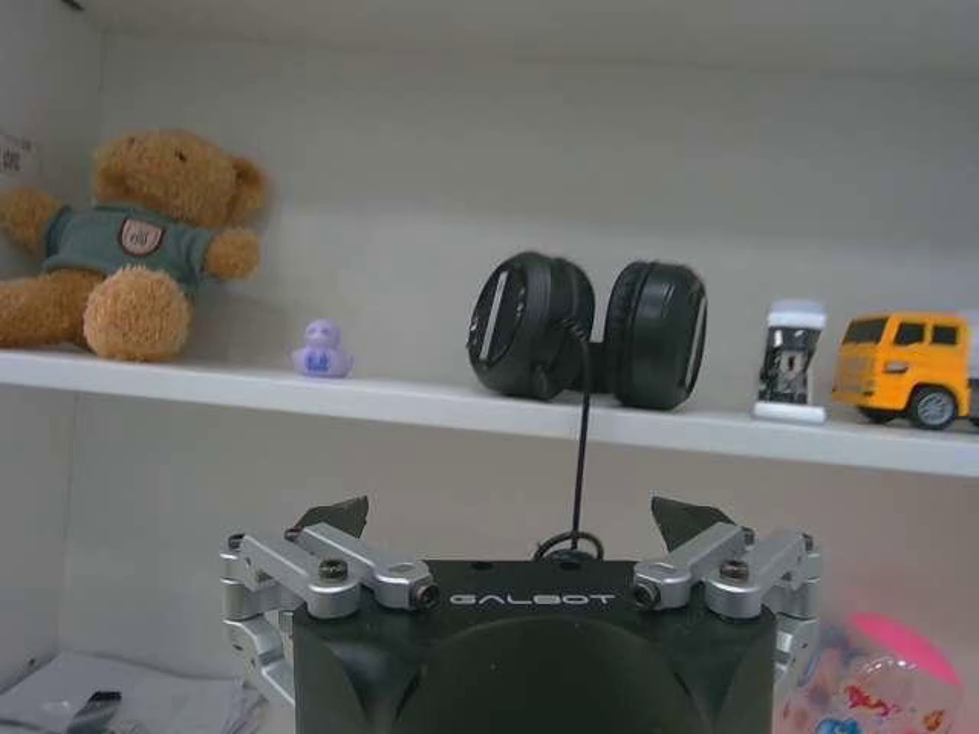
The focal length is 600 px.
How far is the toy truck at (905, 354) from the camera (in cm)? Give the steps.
Real size ≈ 7.6 cm
Edge pixels: (905, 312), (905, 416)
Size in the image = 416 − 312 = 104 px
Depth = focal length × real size / size in the image = 600 × 7.6 / 104 = 43.8 cm
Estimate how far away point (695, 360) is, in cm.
39.9
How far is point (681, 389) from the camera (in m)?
0.381
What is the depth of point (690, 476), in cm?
57.2
